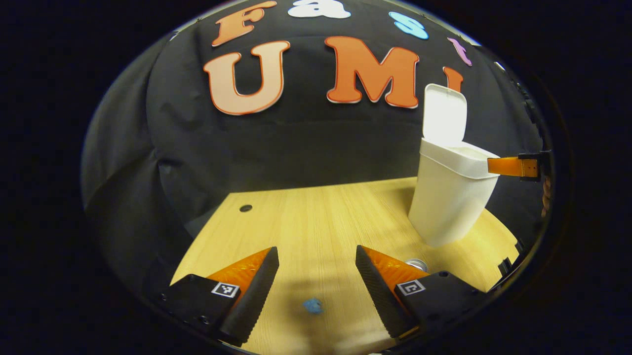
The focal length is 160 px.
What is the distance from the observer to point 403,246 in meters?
0.340

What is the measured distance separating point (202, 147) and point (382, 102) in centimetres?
67.9

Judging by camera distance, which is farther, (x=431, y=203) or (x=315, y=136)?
(x=315, y=136)

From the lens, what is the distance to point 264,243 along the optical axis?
1.288 feet

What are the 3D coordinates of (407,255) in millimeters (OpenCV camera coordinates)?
(232, 212, 309)

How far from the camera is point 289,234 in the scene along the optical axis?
423mm

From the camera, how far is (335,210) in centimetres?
51.0

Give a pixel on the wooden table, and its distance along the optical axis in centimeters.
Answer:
[316, 222], 46.4 centimeters

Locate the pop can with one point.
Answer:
(416, 265)

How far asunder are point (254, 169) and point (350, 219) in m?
0.395

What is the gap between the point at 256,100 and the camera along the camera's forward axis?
418 mm

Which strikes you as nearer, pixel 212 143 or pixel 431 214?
pixel 431 214

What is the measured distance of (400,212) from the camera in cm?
46.9

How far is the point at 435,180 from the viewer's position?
0.996 feet

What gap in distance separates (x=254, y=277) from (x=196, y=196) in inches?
25.63

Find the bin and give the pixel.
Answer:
[451,197]

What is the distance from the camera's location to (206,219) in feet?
1.943

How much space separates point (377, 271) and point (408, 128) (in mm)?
610

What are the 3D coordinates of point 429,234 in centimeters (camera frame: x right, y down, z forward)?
(30.8, 16.4, 31.9)

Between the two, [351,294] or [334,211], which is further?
[334,211]
